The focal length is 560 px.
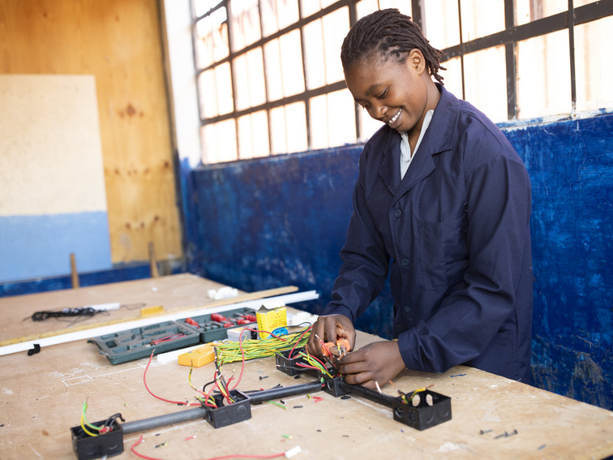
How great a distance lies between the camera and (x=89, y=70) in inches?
191

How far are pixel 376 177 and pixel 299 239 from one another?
179 cm

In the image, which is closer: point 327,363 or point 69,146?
point 327,363

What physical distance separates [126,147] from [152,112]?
1.31ft

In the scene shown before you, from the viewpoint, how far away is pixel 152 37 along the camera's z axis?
16.7 ft

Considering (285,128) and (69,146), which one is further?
(69,146)

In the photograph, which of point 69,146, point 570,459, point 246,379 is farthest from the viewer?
point 69,146

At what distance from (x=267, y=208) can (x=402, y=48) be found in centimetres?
244

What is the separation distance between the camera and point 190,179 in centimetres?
506

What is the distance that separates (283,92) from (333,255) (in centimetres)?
119

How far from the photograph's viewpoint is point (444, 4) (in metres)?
2.33

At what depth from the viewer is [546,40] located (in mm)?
1892

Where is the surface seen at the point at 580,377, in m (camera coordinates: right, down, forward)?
(0.89, 0.48, 1.80)

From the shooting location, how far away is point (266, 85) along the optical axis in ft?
12.6

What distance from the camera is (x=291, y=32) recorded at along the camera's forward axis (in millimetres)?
3477

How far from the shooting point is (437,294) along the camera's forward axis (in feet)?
4.97

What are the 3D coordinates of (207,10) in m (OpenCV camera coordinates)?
(-0.80, -1.79, 4.60)

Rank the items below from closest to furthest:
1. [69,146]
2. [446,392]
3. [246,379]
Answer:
[446,392]
[246,379]
[69,146]

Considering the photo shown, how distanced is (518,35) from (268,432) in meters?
1.64

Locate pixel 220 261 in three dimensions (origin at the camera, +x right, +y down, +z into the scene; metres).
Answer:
(-0.71, 0.26, 4.70)

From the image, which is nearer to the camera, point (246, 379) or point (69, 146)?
point (246, 379)

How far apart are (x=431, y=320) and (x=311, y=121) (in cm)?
222

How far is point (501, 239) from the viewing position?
132cm
